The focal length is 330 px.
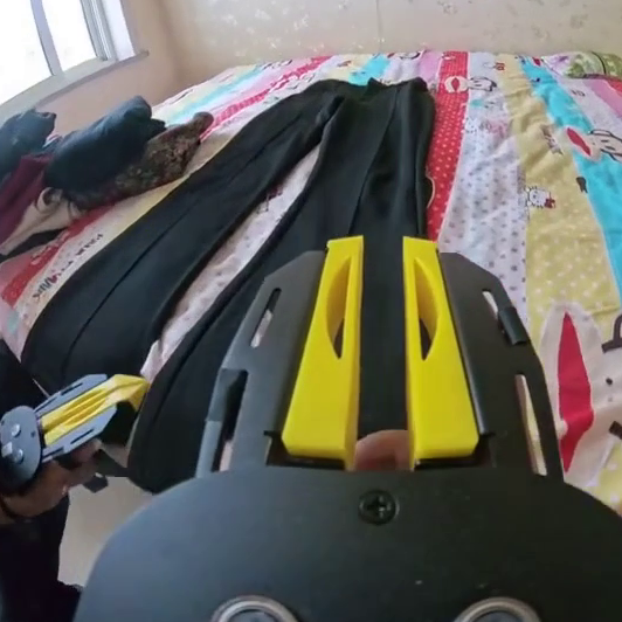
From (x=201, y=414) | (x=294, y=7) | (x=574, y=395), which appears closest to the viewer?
(x=574, y=395)

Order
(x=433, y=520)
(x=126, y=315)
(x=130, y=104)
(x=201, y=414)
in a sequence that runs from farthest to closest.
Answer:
(x=130, y=104)
(x=126, y=315)
(x=201, y=414)
(x=433, y=520)

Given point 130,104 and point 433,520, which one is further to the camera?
point 130,104

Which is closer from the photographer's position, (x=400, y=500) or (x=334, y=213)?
(x=400, y=500)

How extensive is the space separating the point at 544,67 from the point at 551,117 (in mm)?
716

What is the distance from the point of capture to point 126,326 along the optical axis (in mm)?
396

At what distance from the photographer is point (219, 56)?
1672mm

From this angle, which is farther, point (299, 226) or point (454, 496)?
point (299, 226)

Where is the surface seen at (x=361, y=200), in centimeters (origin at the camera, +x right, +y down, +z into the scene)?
(7.4, -16.5, 46.7)

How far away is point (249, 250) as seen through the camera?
475 millimetres

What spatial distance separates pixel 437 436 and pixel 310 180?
0.545 m

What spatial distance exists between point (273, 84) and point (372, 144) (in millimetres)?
889

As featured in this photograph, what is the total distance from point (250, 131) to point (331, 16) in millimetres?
1186

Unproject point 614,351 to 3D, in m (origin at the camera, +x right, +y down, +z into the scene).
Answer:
(0.297, 0.056, 0.235)

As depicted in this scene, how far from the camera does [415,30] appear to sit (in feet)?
3.786

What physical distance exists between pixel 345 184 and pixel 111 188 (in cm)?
56.4

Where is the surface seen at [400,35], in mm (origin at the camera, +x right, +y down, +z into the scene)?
(393, -1363, 1206)

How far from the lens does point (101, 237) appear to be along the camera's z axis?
579 millimetres

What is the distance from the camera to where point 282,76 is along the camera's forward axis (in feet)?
4.083

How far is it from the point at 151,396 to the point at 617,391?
45.7 centimetres

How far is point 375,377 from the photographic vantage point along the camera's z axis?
281 millimetres

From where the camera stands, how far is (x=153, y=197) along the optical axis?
64.9 cm

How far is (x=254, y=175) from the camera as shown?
60.8cm
